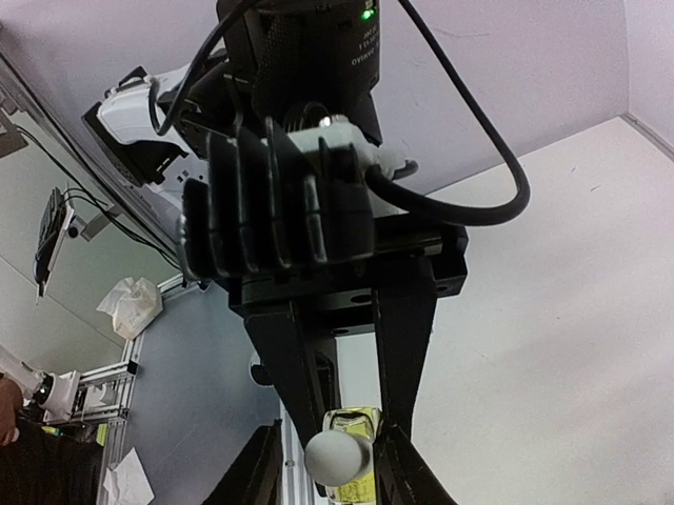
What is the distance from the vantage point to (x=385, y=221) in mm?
134

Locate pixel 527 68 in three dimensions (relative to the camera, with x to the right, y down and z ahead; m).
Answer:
(0.355, -0.332, 0.528)

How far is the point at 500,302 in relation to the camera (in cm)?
48.0

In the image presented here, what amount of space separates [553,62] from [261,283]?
0.684m

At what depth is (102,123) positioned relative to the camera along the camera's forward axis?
326 mm

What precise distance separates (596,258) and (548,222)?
0.350 ft

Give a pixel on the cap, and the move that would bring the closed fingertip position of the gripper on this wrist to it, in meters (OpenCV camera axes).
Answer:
(337, 458), offset (0.000, 0.003, -0.008)

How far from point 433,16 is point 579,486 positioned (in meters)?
0.672

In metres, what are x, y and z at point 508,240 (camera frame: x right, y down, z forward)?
(0.289, -0.021, 0.538)

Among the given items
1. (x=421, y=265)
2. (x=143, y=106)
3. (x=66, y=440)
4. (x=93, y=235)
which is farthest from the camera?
(x=66, y=440)

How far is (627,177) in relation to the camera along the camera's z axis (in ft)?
1.581

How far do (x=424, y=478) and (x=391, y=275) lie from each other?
0.241 feet

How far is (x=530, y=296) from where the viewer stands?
0.463 meters

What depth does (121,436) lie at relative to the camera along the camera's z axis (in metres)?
0.644

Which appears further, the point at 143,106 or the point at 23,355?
the point at 23,355

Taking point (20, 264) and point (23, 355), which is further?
point (23, 355)

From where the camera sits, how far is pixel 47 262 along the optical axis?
20.16 inches

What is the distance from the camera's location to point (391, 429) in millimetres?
86
